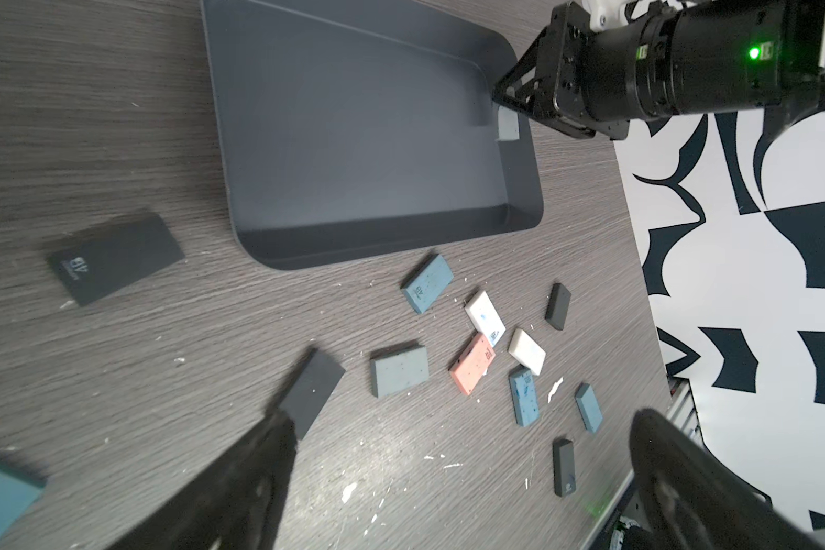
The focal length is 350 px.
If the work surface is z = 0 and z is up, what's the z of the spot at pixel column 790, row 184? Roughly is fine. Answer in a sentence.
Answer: Relative to the work surface, the height of the spot at pixel column 790, row 184 is 196 mm.
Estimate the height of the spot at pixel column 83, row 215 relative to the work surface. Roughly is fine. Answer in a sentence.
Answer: Measured up from the work surface, the spot at pixel column 83, row 215 is at 0 mm.
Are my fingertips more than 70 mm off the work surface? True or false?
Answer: True
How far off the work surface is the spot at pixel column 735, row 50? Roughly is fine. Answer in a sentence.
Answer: Relative to the work surface, the height of the spot at pixel column 735, row 50 is 224 mm.
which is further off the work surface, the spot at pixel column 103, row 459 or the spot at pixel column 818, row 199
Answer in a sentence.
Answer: The one that's higher is the spot at pixel column 818, row 199.
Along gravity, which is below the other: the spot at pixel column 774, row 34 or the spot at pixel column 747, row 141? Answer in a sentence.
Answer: The one that's lower is the spot at pixel column 747, row 141.
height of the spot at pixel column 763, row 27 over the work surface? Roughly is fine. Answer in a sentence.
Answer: Relative to the work surface, the height of the spot at pixel column 763, row 27 is 235 mm.
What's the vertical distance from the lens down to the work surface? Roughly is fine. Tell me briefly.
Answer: The lens's height over the work surface is 249 mm.
